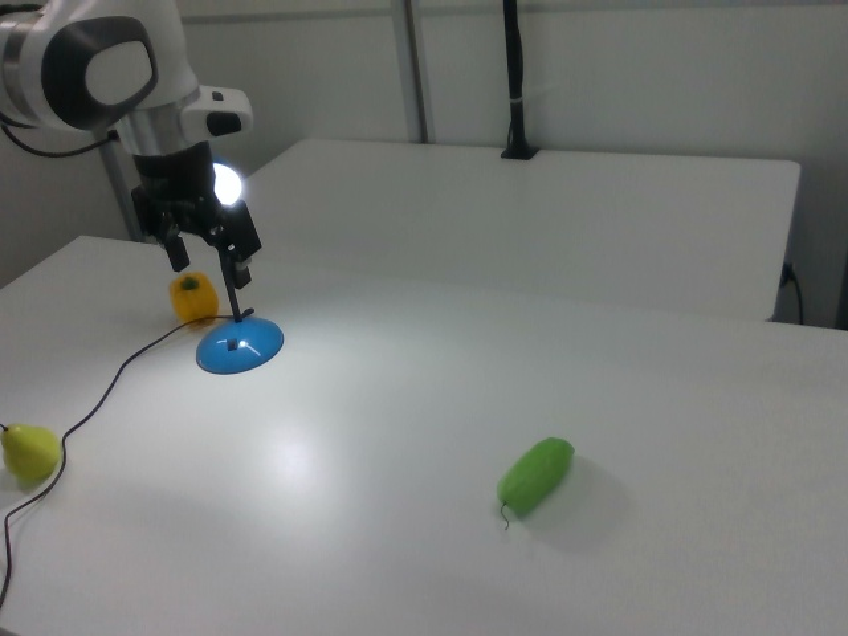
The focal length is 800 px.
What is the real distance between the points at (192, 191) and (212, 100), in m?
0.09
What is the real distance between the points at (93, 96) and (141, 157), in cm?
14.7
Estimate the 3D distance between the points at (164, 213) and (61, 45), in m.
0.24
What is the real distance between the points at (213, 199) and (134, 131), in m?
0.11
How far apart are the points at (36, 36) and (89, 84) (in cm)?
5.2
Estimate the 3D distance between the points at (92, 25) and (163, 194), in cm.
18.8
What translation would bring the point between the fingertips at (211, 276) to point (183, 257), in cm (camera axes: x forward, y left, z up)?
1.6, 3.6, 2.2
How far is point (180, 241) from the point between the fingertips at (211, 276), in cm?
5.4
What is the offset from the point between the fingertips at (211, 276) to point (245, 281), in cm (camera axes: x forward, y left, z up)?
-3.3, -4.6, -0.7
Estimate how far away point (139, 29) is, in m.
0.69
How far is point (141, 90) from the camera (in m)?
0.69
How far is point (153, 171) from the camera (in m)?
0.79
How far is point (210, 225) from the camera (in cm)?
84.2
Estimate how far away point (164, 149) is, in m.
0.77
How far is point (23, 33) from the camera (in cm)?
64.4
